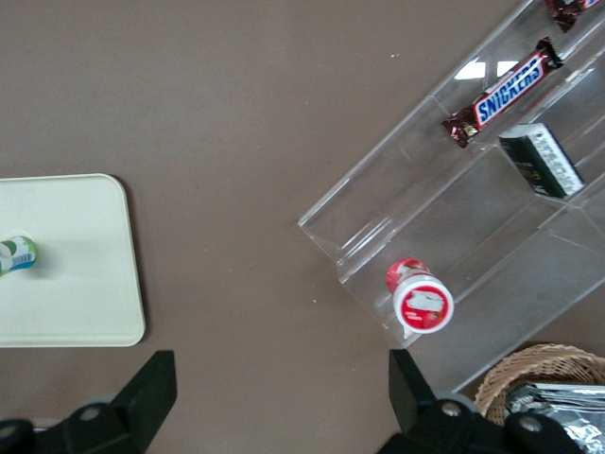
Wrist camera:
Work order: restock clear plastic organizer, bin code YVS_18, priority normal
Input: depth from camera for the tray seen at (80, 284)
Tell me briefly.
Output: The tray seen at (80, 284) sits about 55.5 cm away.
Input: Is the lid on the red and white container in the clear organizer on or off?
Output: The lid is on the container.
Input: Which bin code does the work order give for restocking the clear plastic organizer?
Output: The work order gives the bin code YVS_18.
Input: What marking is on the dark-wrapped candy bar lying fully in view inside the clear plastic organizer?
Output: The word SNICKERS in blue letters
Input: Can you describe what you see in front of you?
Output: A brown surface holds a pale, rounded-corner tray on the left with a small green and white item at its edge. On the right, a clear plastic organizer holds candy bars, a dark box and a red and white container. A woven basket with a shiny silver package sits at the lower right, and your black gripper fingers show along the bottom.
Input: How far is the tray seen at (80, 284) from the point seen at (17, 253)? Tell me briefly.
Output: About 9.3 cm apart.
